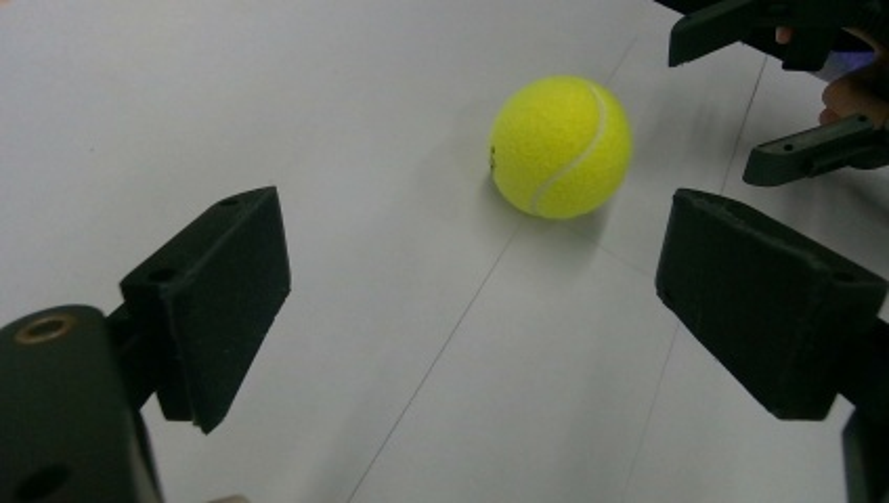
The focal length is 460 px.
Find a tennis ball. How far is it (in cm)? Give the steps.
Position in the image: (560, 147)
Opposite edges: (560, 76), (560, 219)
Size in the image = 219 − 76 = 143 px
Real size ≈ 6.3 cm
Depth = focal length × real size / size in the image = 460 × 6.3 / 143 = 20.3 cm
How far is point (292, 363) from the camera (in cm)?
18.1
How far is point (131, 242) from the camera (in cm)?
19.3
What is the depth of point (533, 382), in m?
0.20
